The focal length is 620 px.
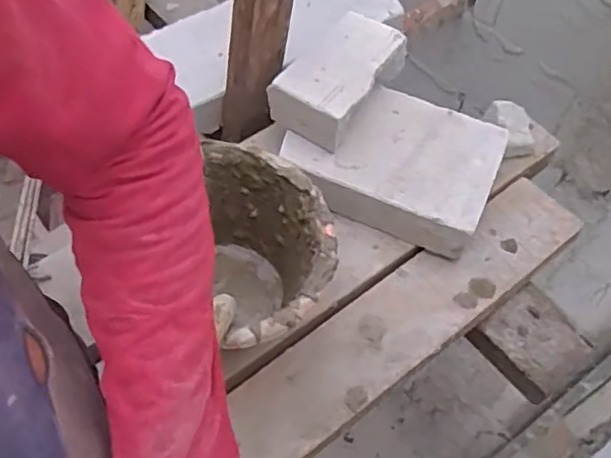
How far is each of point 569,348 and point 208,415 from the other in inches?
27.46

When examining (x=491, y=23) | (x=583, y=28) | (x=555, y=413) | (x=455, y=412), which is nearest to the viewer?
(x=583, y=28)

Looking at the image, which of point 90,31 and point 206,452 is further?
point 206,452

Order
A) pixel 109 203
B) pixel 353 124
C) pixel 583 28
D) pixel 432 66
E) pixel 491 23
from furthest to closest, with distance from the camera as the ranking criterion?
pixel 432 66 → pixel 491 23 → pixel 583 28 → pixel 353 124 → pixel 109 203

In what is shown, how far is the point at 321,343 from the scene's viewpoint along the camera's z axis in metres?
0.821

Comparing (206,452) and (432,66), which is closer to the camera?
(206,452)

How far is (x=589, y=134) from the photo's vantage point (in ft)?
4.356

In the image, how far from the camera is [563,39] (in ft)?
4.171

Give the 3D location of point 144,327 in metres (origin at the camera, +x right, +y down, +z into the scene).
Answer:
(-0.088, 0.054, 0.333)

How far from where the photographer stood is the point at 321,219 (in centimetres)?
72.3

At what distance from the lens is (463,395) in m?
2.362

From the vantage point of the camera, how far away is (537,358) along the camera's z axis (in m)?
0.899

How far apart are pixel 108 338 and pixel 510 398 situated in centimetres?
206.1

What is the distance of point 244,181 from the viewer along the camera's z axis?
0.781 metres

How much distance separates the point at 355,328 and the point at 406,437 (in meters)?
2.014

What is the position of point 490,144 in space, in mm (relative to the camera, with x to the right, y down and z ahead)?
(257, -118, 900)

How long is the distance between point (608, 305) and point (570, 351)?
2.317 ft

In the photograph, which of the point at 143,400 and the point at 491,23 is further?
the point at 491,23

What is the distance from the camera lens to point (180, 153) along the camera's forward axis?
334 millimetres

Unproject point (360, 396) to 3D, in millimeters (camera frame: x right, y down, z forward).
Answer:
(67, 207, 782)

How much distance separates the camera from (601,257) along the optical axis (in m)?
1.471

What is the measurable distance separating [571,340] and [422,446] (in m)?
1.886

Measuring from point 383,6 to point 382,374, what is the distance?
654 mm
